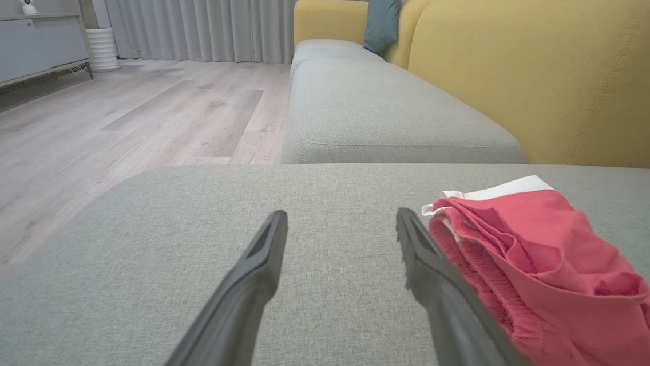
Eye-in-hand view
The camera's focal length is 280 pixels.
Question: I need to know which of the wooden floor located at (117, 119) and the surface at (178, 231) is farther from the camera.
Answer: The wooden floor located at (117, 119).

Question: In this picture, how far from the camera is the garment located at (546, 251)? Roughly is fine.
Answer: Approx. 5 inches.

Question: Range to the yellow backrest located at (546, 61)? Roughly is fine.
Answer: Approx. 24 inches.

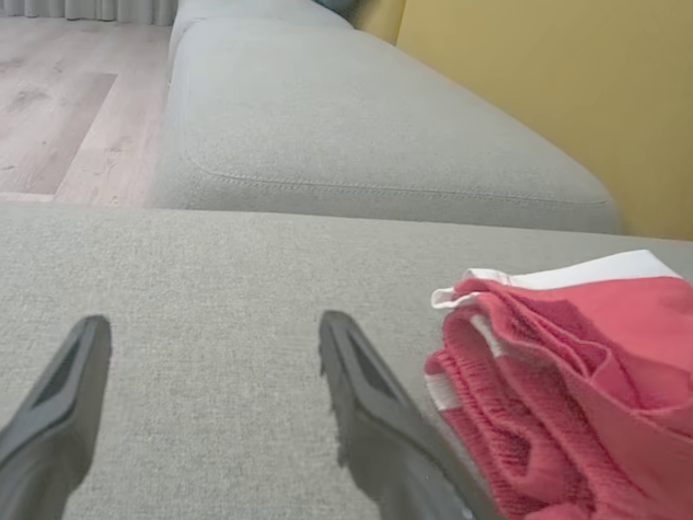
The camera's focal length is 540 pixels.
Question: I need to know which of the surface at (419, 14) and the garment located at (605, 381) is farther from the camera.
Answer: The surface at (419, 14).

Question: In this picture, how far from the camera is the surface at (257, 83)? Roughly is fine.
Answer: Approx. 32 inches.

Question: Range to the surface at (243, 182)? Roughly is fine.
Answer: Approx. 23 inches.

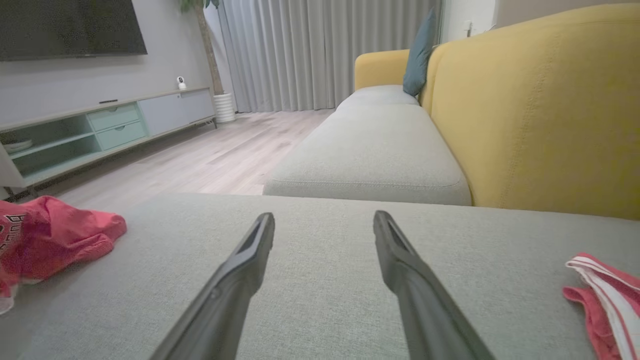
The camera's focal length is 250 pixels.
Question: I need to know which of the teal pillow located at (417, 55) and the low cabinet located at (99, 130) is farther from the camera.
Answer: The low cabinet.

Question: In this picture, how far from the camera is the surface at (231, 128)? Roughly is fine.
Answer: Approx. 121 inches.

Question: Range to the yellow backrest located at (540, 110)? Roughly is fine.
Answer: Approx. 16 inches.

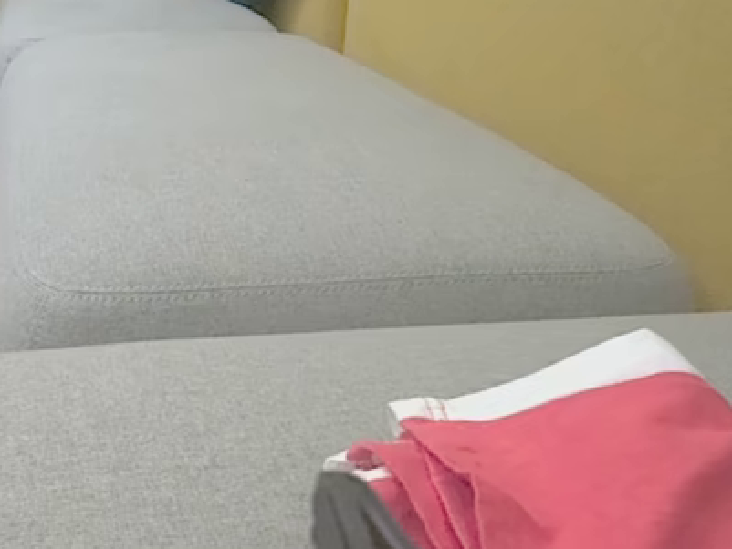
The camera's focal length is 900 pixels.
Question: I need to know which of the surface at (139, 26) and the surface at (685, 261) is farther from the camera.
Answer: The surface at (139, 26).

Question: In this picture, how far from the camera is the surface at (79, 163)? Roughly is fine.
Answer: Approx. 32 inches.

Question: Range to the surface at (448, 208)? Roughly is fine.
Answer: Approx. 30 inches.

